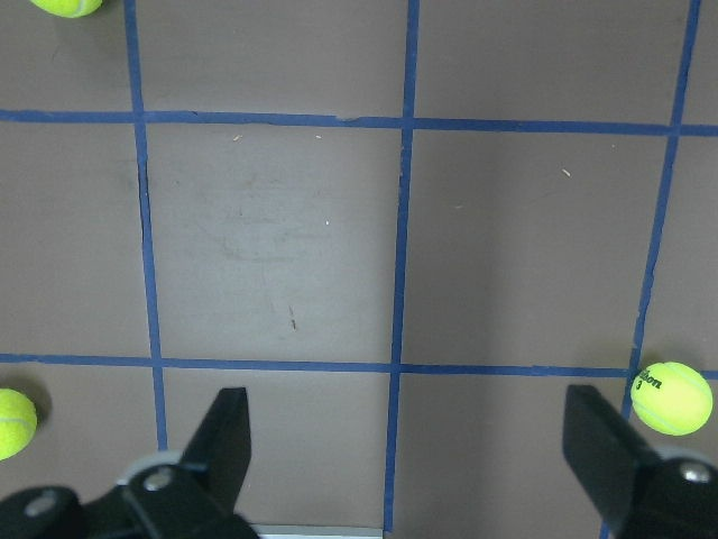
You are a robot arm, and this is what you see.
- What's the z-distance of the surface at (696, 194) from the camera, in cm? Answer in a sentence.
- The surface at (696, 194) has a depth from the camera of 48.7 centimetres.
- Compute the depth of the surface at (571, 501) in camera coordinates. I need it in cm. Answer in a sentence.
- The range from the camera to the surface at (571, 501) is 57.1 centimetres.
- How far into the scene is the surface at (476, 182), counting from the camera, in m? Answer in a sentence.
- Seen from the camera, the surface at (476, 182) lies at a depth of 0.484 metres.
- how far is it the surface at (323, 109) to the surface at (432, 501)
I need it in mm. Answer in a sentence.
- The surface at (323, 109) and the surface at (432, 501) sit about 423 millimetres from each other.
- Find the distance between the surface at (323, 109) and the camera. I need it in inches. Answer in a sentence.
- Looking through the camera, the surface at (323, 109) is about 18.4 inches away.
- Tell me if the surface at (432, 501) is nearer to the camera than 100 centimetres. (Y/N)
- Y
